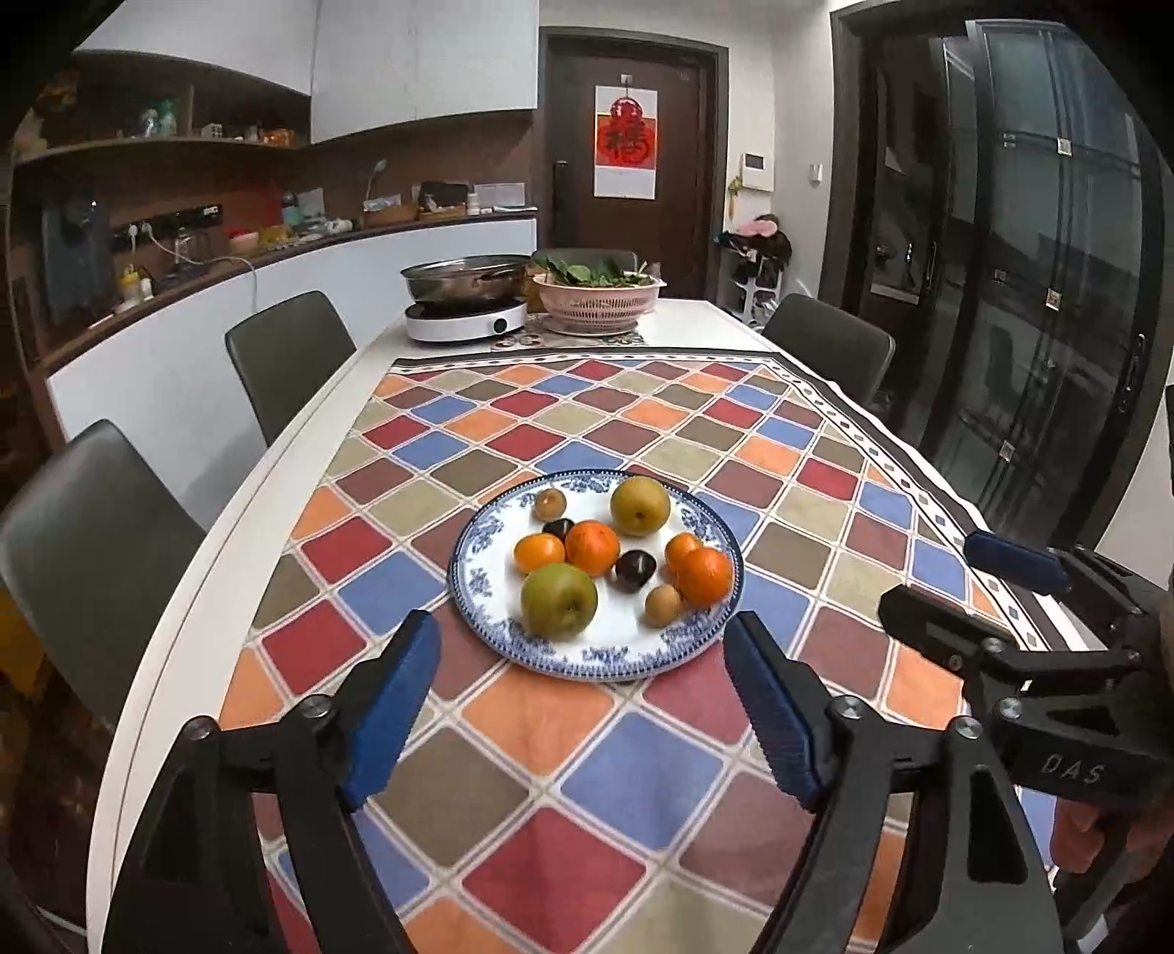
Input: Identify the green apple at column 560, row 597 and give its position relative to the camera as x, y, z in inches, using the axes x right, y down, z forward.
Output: [-0.5, 2.3, 10.4]
